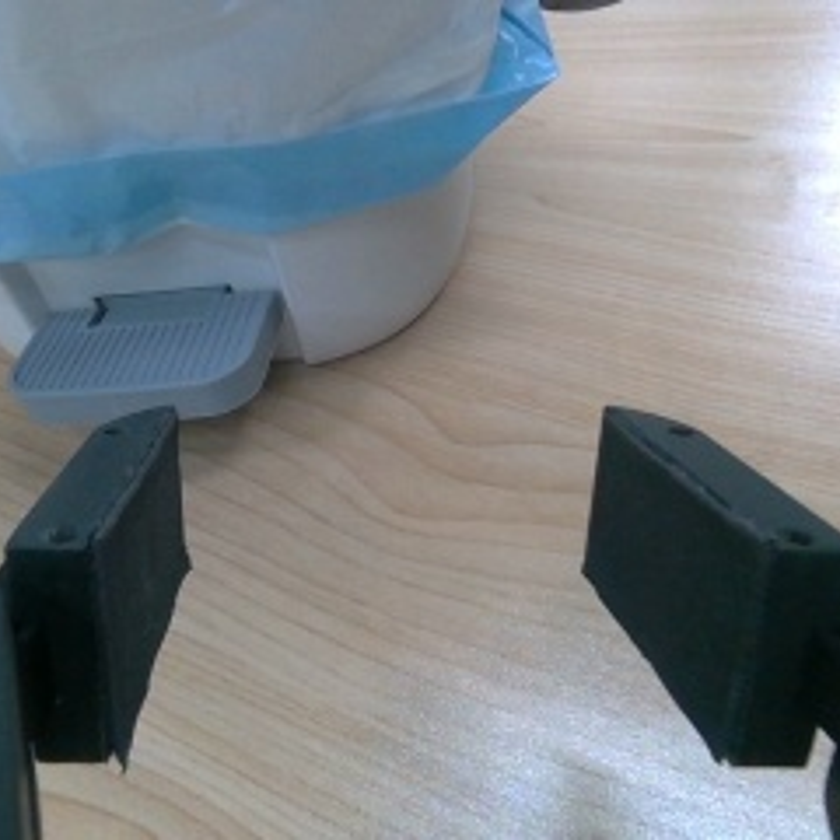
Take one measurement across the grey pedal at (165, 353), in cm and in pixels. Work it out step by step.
Real span ≈ 6.8 cm
Endpoints: (17, 363), (272, 347)
Span in the image = sqrt((272 - 17)^2 + (363 - 347)^2) = 256 px
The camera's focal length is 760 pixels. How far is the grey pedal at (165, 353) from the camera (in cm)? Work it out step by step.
Depth = focal length * real span / span in the image = 760 * 6.8 / 256 = 20.2 cm
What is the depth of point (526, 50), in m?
0.176
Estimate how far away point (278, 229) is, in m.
0.174
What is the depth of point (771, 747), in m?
0.073
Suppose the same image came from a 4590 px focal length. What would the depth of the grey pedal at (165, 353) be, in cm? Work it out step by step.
Depth = focal length * real span / span in the image = 4590 * 6.8 / 256 = 121.9 cm
